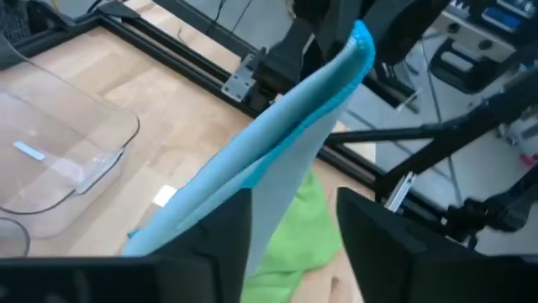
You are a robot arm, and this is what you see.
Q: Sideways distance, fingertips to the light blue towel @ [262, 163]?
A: 13 millimetres left
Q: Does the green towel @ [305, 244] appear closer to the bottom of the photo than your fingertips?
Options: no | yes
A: yes
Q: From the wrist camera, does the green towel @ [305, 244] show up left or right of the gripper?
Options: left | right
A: right
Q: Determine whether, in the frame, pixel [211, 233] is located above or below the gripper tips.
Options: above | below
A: below
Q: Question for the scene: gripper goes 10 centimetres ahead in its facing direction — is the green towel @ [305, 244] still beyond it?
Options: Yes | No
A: Yes
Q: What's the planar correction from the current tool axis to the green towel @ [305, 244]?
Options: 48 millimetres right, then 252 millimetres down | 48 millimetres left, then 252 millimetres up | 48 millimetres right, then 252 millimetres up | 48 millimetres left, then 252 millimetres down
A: 48 millimetres right, then 252 millimetres down
